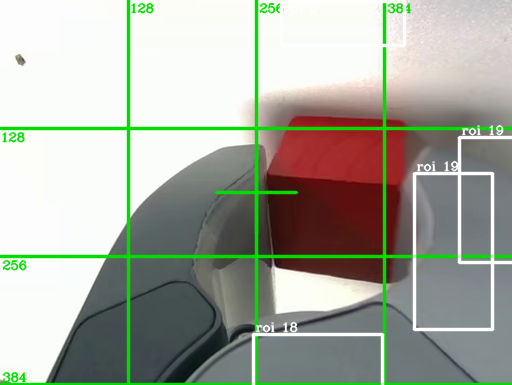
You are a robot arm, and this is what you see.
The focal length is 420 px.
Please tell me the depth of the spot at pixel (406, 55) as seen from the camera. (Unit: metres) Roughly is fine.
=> 0.13
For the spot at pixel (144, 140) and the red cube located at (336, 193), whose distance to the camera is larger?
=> spot at pixel (144, 140)
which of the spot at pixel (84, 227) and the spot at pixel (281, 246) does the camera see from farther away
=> spot at pixel (84, 227)
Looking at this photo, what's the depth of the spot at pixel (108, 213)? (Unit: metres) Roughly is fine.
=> 0.22
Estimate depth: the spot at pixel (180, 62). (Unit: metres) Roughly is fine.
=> 0.15
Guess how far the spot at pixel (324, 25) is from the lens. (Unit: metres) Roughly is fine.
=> 0.13
